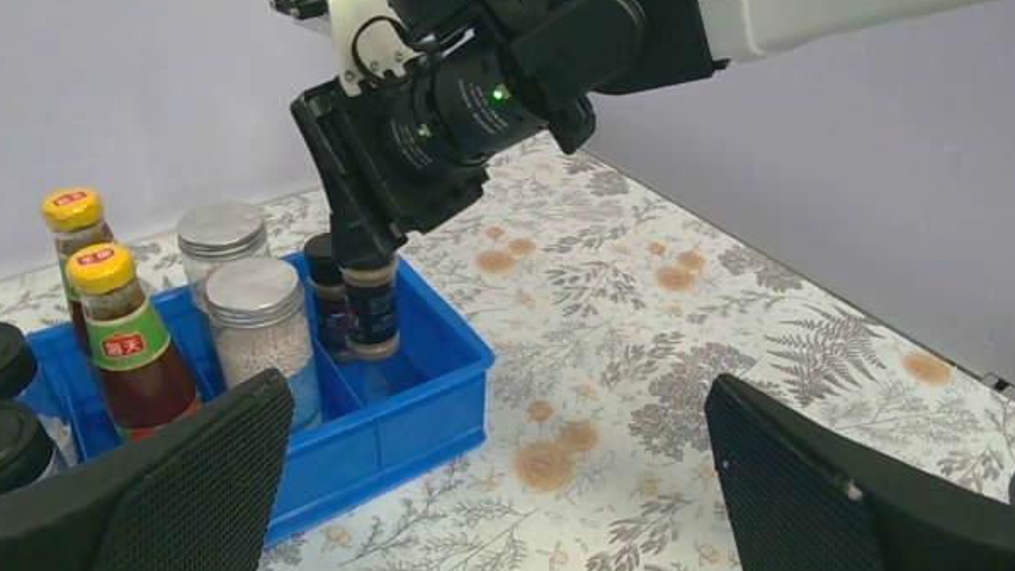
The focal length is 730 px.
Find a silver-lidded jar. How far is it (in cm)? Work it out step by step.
Location: (220, 228)
Edge pixels: (184, 264), (266, 236)
Size in pixels = √((266 − 184)² + (264 − 236)²) = 87 px
True size ≈ 5.7 cm
Depth = focal length × true size ÷ size in pixels = 730 × 5.7 ÷ 87 = 47.8 cm
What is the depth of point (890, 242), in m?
0.744
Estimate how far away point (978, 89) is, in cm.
63.3
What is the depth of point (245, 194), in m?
0.838
